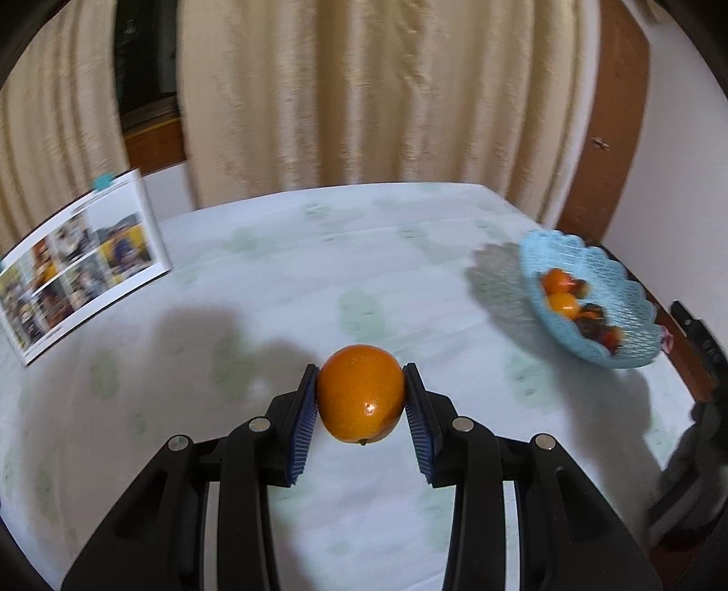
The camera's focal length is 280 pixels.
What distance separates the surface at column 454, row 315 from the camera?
26.4 centimetres from the camera.
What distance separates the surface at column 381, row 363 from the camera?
10.5 centimetres from the camera.
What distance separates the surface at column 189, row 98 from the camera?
34.4 centimetres from the camera.
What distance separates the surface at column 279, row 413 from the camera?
8.3 centimetres from the camera.
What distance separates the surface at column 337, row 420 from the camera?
9.5 centimetres from the camera.
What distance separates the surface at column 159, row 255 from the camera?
28.0 centimetres from the camera.
